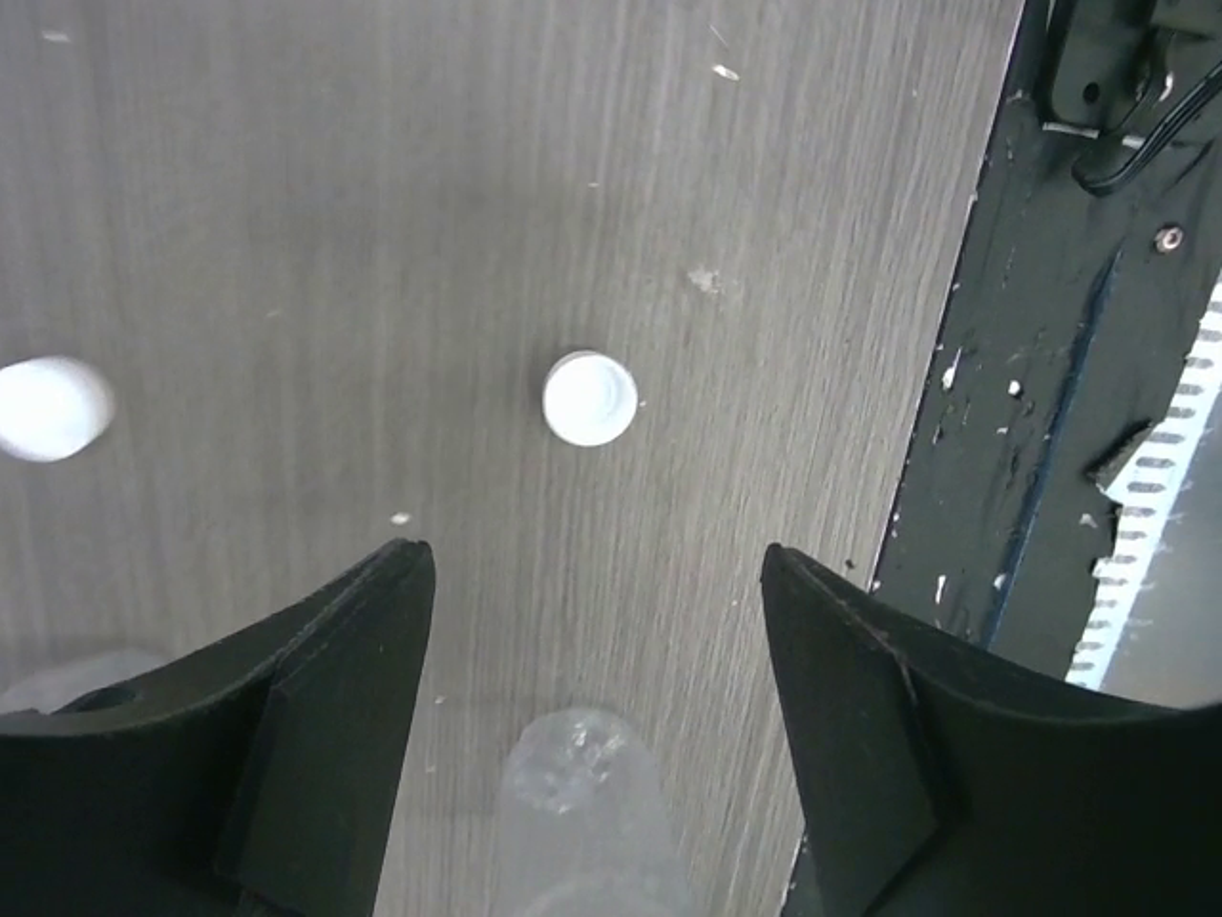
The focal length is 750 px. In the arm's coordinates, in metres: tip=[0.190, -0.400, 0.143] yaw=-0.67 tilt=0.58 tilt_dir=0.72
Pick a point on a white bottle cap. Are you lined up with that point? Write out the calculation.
White bottle cap: pixel (587, 390)
Spot straight below the gripper: (560, 420)
Gap right in the picture ≈ 0.009 m
Gap up in the picture ≈ 0.010 m
Picture right, in the arm's axes = (cos(yaw), sin(yaw)) = (cos(-0.67), sin(-0.67)) = (0.784, -0.621)
Picture up, in the arm's axes = (-sin(yaw), cos(yaw)) = (0.621, 0.784)
Move = gap right * picture right + gap up * picture up = 0.009 * (0.784, -0.621) + 0.010 * (0.621, 0.784) = (0.013, 0.002) m
Target = tip + move = (0.190, -0.400) + (0.013, 0.002) = (0.203, -0.398) m
Distance to move = sqrt(0.013^2 + 0.002^2) = 0.013 m
Lined up (within 0.02 m)? 0.013 < 0.02, so yes
